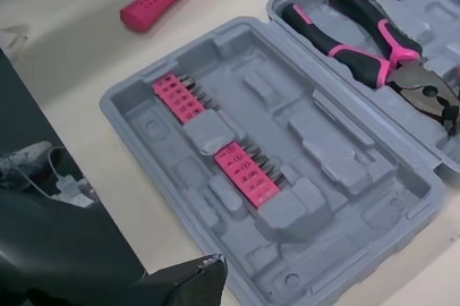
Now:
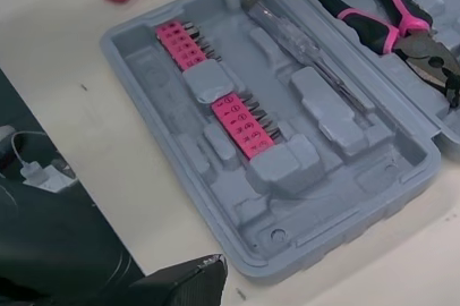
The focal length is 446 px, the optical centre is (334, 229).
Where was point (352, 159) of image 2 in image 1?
[357, 197]
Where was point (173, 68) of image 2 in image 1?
[173, 121]
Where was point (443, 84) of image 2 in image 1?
[439, 113]
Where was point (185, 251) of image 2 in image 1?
hidden
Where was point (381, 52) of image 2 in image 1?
[375, 86]
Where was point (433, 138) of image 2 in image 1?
[435, 169]
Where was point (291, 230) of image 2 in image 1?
[304, 274]
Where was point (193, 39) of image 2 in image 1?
[189, 90]
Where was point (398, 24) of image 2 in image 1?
[388, 56]
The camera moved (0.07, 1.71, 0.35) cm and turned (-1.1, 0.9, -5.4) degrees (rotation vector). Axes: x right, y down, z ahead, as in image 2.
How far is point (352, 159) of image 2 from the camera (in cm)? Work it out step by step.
In image 1: (357, 197)
Lens distortion: small
Without the rotation = (357, 197) rotated by (1.1, -0.9, 5.4) degrees = (353, 190)
Shift in y = 190 − 159 = 31 px
Pixels from centre = 190 − 229 = -39 px
Depth = (focal length × move down − pixels from centre × move ahead) ÷ shift = (446 × 1.71 − (-39) × 0.35) ÷ 31 = (762.66 − (-13.65)) ÷ 31 = 776.31 ÷ 31 = 25.0 cm
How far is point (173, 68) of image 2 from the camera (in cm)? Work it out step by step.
In image 1: (173, 121)
Lens distortion: small
Without the rotation = (173, 121) rotated by (1.1, -0.9, 5.4) degrees = (176, 96)
Shift in y = 96 − 68 = 28 px
Pixels from centre = 96 − 229 = -133 px
Depth = (focal length × move down − pixels from centre × move ahead) ÷ shift = (446 × 1.71 − (-133) × 0.35) ÷ 28 = (762.66 − (-46.55)) ÷ 28 = 809.21 ÷ 28 = 28.9 cm
